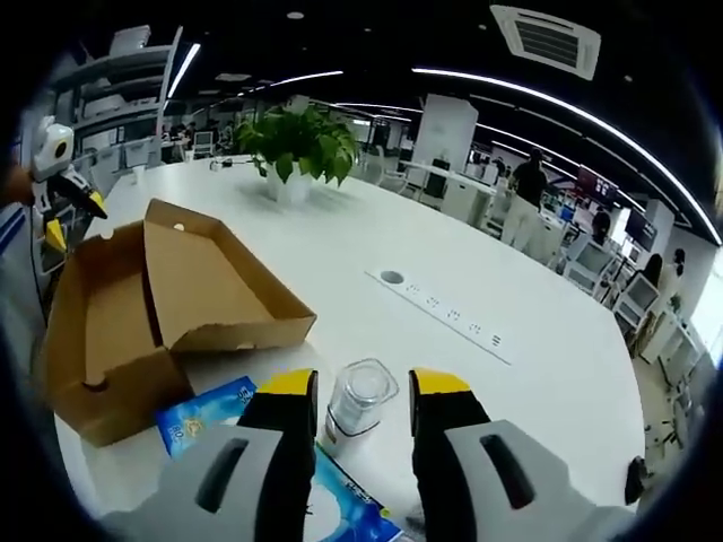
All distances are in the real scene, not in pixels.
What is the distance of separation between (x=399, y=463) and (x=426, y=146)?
5.74 m

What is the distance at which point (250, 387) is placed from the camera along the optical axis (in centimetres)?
15.8

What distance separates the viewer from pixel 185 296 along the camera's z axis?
0.19m

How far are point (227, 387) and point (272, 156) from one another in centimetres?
58.2

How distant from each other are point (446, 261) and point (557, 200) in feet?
17.26

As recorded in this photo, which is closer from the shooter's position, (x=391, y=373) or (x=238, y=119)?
(x=391, y=373)

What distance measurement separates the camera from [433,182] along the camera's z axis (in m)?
4.29

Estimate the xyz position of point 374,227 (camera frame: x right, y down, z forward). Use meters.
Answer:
(0.030, -0.104, 0.623)

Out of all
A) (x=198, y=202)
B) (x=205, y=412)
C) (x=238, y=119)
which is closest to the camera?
(x=205, y=412)

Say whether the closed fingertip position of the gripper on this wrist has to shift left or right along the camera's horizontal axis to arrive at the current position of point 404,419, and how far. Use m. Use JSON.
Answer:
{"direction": "right", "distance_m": 0.031}

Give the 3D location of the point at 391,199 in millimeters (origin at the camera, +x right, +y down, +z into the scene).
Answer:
(113, -269, 917)

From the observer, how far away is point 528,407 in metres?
0.22

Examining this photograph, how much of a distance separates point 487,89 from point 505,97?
1.298 feet

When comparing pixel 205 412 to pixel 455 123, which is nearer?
pixel 205 412

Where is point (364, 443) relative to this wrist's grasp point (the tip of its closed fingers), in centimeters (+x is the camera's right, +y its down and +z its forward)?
(-1.0, 10.7, 4.7)

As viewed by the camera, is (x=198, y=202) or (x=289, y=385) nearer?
(x=289, y=385)

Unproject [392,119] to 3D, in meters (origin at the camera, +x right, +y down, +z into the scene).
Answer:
(0.735, -3.685, 5.091)

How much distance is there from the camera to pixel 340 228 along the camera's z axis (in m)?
0.57

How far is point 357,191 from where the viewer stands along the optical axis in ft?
3.07

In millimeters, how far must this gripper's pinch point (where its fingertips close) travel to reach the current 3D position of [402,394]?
135

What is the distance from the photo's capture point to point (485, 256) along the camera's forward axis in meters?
0.61

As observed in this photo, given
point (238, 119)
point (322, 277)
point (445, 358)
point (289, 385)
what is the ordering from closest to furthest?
point (289, 385)
point (445, 358)
point (322, 277)
point (238, 119)

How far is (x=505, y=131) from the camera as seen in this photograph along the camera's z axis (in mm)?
4377

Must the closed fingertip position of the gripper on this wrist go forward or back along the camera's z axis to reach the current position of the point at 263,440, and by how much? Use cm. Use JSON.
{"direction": "back", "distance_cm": 7.7}

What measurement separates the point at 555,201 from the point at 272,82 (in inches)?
288.87

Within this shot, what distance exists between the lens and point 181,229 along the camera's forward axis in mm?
324

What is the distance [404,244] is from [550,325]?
39.6cm
